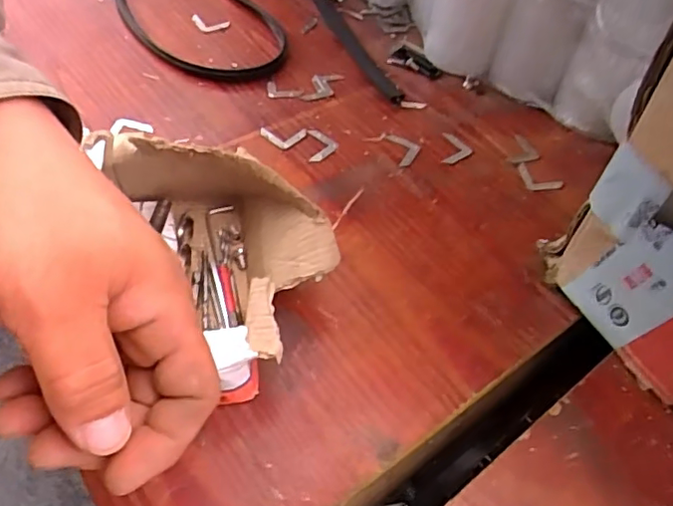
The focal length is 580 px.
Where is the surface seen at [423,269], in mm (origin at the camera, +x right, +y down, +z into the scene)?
(61, 11, 403)

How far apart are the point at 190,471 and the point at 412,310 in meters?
0.168

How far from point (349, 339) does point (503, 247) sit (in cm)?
13.7

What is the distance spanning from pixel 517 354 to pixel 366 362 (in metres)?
0.096

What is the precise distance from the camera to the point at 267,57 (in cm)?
52.5

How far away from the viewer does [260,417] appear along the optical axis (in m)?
0.329

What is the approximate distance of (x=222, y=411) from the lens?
0.329 m

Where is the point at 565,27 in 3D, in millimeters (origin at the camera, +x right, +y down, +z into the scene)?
(184, -181, 463)

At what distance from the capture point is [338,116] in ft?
1.633

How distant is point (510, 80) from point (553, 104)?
45 mm

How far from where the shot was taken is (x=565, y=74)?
1.603 ft

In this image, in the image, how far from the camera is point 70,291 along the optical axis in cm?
18.5

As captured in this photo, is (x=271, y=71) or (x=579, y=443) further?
(x=271, y=71)

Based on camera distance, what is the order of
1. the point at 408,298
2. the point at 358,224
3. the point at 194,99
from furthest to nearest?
1. the point at 194,99
2. the point at 358,224
3. the point at 408,298

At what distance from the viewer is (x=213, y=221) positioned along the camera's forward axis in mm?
409

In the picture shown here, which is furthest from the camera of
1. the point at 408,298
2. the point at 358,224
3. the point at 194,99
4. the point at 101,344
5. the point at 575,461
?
the point at 194,99

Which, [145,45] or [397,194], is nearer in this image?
[397,194]

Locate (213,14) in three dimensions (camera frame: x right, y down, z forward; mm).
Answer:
(-122, -236, 570)

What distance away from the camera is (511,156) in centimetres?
47.7

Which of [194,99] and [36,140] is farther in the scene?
[194,99]

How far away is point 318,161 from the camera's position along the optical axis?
461 millimetres

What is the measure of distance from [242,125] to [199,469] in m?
0.282

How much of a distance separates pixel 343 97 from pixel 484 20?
13.7 centimetres
